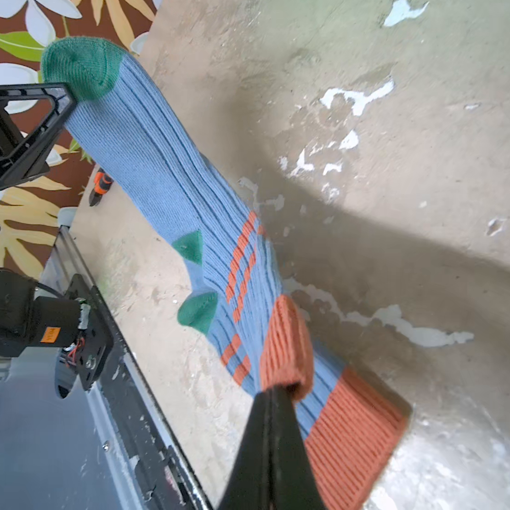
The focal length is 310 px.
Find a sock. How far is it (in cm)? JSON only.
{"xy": [123, 122], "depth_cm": 24.1}
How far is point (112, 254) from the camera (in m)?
0.466
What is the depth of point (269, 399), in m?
0.087
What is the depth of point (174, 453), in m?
0.275
